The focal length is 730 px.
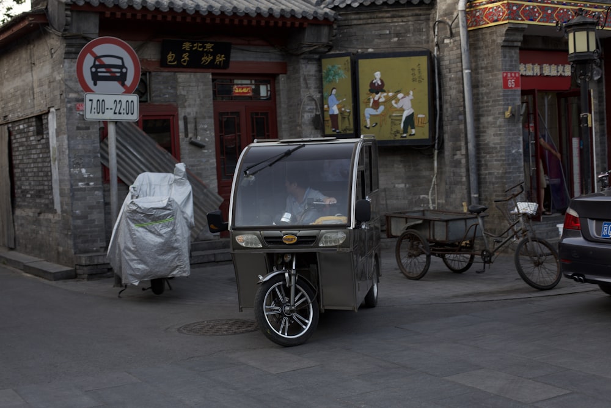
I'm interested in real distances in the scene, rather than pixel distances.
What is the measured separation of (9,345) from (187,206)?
3.63 meters

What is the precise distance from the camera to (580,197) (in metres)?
8.80

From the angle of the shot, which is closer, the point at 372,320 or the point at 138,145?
the point at 372,320

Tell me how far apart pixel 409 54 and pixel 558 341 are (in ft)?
28.1

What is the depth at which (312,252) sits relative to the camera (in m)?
7.78

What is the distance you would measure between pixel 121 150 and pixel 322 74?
4.43 m

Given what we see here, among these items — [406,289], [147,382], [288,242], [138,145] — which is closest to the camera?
[147,382]

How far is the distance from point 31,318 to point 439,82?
919 centimetres

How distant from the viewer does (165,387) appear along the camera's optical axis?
6.27 meters

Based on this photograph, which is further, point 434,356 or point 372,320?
point 372,320

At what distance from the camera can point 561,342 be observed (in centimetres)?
735

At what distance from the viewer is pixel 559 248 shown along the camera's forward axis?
8891 mm

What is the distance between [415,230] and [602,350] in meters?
4.75

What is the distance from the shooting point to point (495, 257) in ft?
37.7

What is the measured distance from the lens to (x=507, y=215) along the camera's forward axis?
1378cm

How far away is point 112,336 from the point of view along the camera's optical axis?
8.39m

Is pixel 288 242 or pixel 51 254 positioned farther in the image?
pixel 51 254

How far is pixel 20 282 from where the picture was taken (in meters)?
12.5

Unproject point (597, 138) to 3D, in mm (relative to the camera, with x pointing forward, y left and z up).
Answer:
(16906, -6735, 1509)

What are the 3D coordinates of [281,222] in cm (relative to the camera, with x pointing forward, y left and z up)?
(796, 26, -20)

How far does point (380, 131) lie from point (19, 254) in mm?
7908

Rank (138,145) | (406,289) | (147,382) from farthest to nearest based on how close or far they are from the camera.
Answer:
(138,145)
(406,289)
(147,382)

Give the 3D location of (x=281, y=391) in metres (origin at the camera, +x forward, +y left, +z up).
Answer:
(6.05, 0.19, -1.54)
